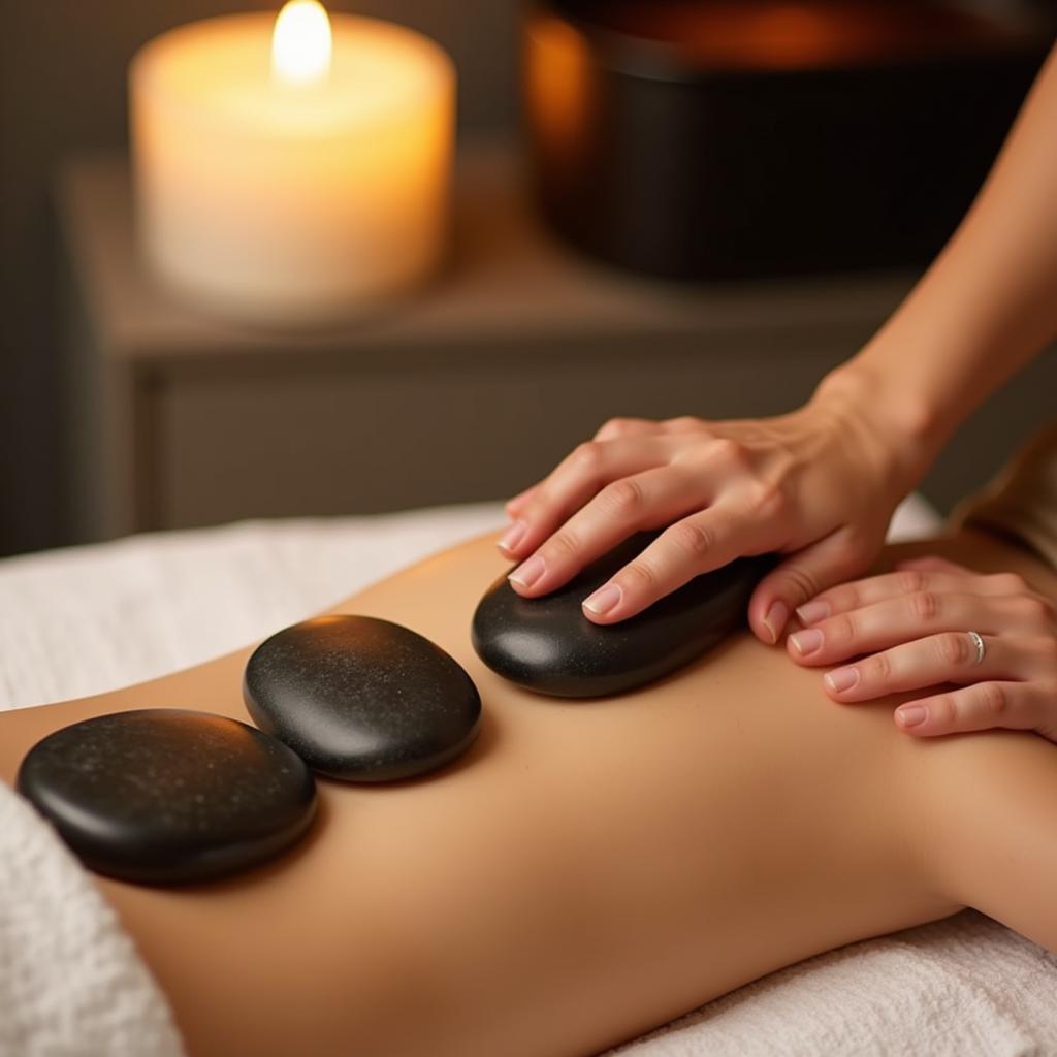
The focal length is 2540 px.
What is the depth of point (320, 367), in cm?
140.8
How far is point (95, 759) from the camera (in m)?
0.779
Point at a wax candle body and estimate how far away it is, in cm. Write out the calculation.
Location: (292, 166)
Endpoints: (133, 163), (447, 172)
Size in pixels = sqrt((447 - 133)^2 + (172 - 163)^2) = 314 px
Physical size: about 17.1 cm
Distance = focal length * physical size / size in pixels = 2540 * 17.1 / 314 = 138.3 cm
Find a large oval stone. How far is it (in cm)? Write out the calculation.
Location: (608, 649)
Endpoints: (477, 651), (747, 603)
Size in pixels = sqrt((747 - 477)^2 + (651 - 603)^2) = 274 px
Physical size: about 9.3 cm
Distance = focal length * physical size / size in pixels = 2540 * 9.3 / 274 = 86.2 cm
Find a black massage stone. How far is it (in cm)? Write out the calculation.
Location: (168, 793)
Endpoints: (18, 782), (314, 805)
Size in pixels = sqrt((314 - 18)^2 + (805 - 782)^2) = 297 px
Physical size: about 9.1 cm
Distance = focal length * physical size / size in pixels = 2540 * 9.1 / 297 = 77.8 cm
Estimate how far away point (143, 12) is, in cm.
154.5
